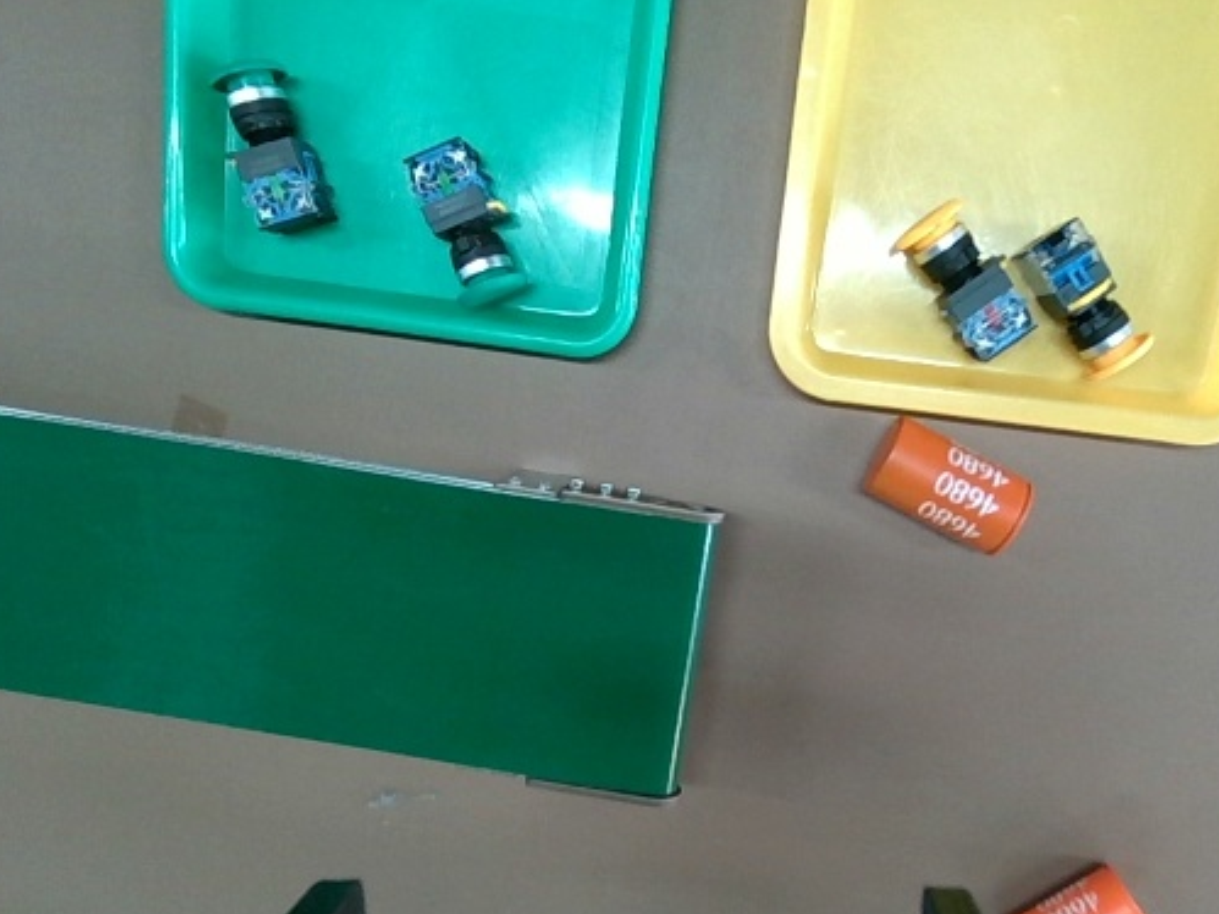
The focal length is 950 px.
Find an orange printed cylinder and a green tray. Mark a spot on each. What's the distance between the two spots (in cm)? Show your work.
Orange printed cylinder: at (961, 494), depth ≈ 50.2 cm
Green tray: at (538, 67), depth ≈ 49.2 cm
Gap across the image ≈ 31.6 cm
Depth gap = 50.2 - 49.2 = 1.0 cm
Straight-line distance = sqrt(gap across the image^2 + depth gap^2) = sqrt(31.6^2 + 1.0^2) = 31.6 cm
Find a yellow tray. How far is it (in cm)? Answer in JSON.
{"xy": [1156, 108], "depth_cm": 48.3}
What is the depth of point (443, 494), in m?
0.472
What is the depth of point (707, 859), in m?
0.588
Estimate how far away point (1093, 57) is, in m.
0.479
